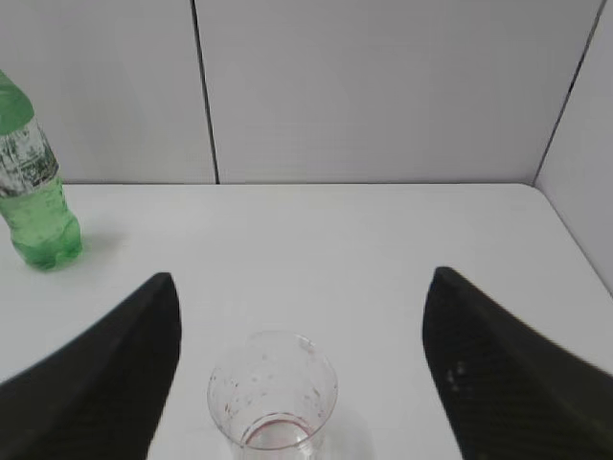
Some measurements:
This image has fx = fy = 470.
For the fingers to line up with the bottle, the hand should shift 0.23 m to the left.
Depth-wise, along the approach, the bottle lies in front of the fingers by 0.29 m.
